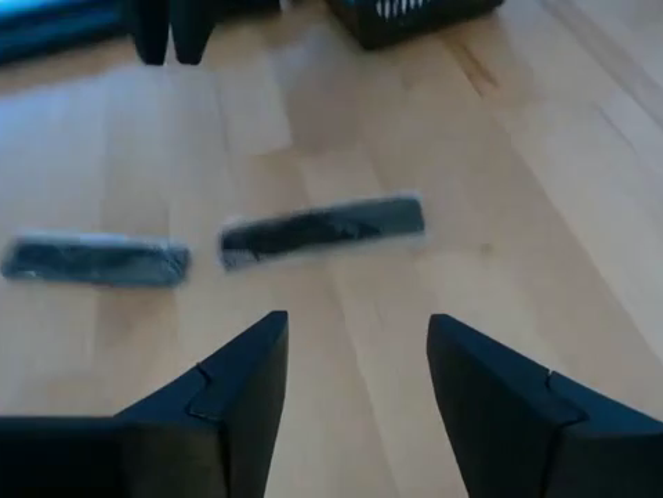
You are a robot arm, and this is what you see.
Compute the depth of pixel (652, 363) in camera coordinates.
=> ~221 millimetres
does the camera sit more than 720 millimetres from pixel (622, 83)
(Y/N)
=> N
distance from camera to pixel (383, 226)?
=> ~275 millimetres
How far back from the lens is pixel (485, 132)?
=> ~312 millimetres
